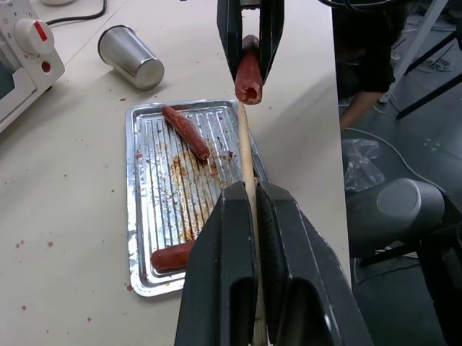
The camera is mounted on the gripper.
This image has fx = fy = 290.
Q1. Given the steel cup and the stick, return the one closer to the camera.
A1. The stick is closer to the camera.

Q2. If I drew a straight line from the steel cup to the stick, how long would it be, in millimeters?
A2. It's about 302 millimetres.

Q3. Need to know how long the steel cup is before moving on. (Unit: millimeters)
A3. Approximately 101 millimetres.

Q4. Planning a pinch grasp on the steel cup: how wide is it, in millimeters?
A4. Probably around 52 millimetres.

